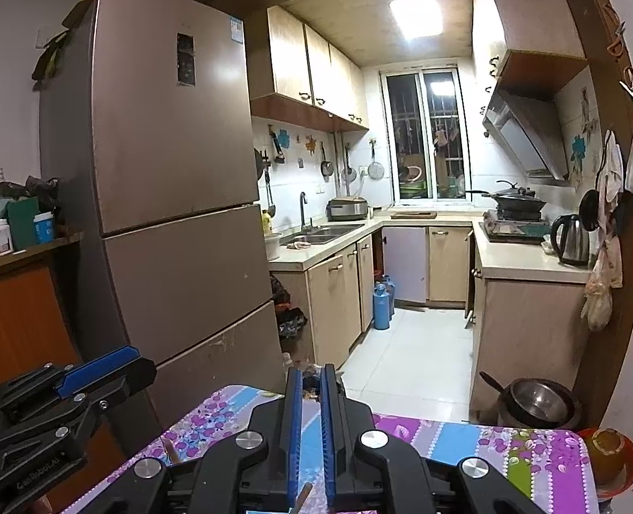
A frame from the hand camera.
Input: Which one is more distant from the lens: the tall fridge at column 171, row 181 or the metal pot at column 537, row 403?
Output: the metal pot
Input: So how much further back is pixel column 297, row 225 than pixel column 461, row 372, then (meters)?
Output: 0.74 metres
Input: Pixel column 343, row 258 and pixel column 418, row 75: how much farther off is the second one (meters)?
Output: 0.85 metres
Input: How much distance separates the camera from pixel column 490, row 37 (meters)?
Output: 1.17 metres
